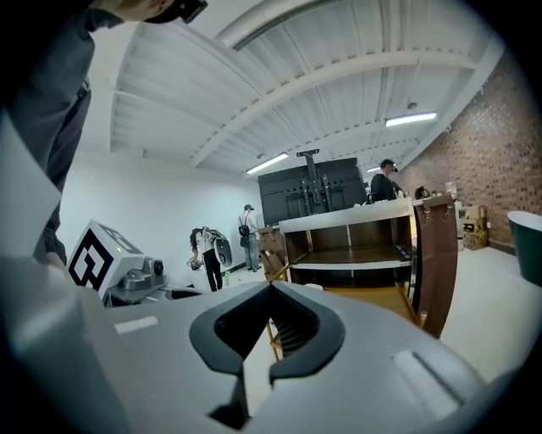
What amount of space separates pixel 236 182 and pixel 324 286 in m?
3.409

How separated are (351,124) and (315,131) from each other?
0.815 m

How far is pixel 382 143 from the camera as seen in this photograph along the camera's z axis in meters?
2.747

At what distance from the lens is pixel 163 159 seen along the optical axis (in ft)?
6.816

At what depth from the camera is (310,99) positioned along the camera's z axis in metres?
1.554

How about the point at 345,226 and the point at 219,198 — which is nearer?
the point at 345,226

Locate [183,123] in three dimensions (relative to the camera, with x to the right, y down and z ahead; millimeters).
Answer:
(-1452, -1531, 1564)

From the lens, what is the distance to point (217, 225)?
9.728 ft

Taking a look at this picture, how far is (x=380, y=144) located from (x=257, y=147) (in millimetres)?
3568

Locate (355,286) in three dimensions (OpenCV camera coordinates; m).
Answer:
(0.671, 0.559, 0.856)

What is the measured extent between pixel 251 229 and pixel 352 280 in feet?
7.817

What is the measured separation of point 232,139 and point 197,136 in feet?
2.215

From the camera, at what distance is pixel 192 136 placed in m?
1.924

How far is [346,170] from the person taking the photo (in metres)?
1.243

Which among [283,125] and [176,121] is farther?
[283,125]

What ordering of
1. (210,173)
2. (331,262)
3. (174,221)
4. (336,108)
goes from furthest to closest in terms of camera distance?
(210,173) → (174,221) → (336,108) → (331,262)

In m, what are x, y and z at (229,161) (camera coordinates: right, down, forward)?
(-1.107, -1.426, 3.046)

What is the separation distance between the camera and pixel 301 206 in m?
1.317

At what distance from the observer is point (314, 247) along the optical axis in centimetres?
114.0

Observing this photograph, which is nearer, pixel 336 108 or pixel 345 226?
pixel 345 226

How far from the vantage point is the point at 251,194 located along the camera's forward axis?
13.053ft

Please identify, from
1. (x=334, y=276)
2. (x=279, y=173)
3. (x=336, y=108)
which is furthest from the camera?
(x=336, y=108)

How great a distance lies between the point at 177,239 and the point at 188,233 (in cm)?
26.1
